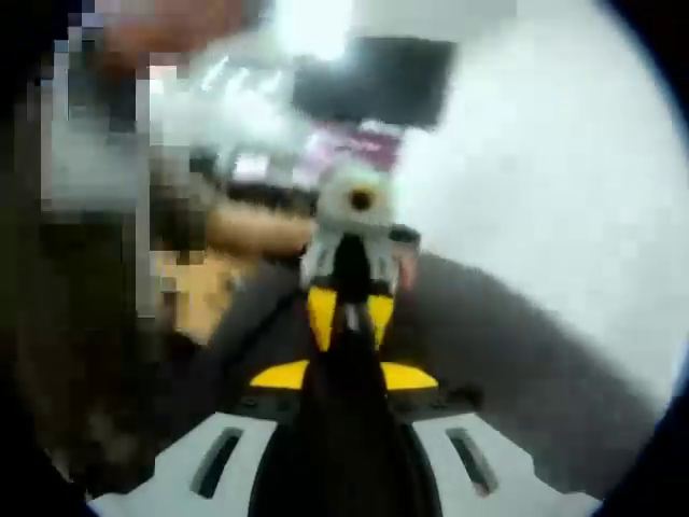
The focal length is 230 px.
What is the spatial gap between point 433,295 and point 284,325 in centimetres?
24.7

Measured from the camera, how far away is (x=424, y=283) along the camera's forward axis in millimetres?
393

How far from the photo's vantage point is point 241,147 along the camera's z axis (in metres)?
2.235

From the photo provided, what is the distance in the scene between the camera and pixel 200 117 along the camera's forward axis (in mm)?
1923

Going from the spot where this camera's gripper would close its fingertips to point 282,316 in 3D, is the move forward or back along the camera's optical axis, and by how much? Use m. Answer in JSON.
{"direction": "forward", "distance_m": 0.066}

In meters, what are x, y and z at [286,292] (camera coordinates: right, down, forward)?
(-0.063, 0.035, 0.238)

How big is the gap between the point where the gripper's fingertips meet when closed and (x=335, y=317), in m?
0.047

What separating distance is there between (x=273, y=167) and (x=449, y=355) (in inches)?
104.66

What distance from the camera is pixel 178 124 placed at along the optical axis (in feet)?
5.889

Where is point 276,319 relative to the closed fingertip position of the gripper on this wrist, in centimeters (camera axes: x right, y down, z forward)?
(-7.2, -0.4, 5.9)

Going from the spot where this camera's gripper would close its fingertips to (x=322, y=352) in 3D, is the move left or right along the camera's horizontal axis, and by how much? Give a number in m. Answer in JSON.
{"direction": "left", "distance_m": 0.029}

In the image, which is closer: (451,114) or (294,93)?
(294,93)

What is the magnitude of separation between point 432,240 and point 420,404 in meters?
1.298

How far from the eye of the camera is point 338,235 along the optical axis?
24.0 centimetres

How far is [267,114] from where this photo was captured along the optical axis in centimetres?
217.6

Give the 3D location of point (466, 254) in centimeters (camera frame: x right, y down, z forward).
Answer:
(53.7, -2.3, 91.1)

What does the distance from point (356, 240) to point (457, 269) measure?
0.463 meters

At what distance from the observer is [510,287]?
22.56 inches

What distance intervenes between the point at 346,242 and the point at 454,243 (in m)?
0.946

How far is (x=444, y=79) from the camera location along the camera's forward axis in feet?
1.571

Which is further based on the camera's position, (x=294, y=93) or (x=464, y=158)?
(x=464, y=158)

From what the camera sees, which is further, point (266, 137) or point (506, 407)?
point (266, 137)

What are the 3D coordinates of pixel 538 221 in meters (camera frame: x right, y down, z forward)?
(0.598, -0.120, 0.510)

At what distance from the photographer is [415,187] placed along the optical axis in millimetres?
1627

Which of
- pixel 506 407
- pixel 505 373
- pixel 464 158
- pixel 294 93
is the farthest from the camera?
pixel 464 158

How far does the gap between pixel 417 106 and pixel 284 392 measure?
2.449 feet

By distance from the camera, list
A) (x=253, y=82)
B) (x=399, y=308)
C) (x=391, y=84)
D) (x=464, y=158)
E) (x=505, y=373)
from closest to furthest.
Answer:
(x=505, y=373) → (x=399, y=308) → (x=391, y=84) → (x=464, y=158) → (x=253, y=82)
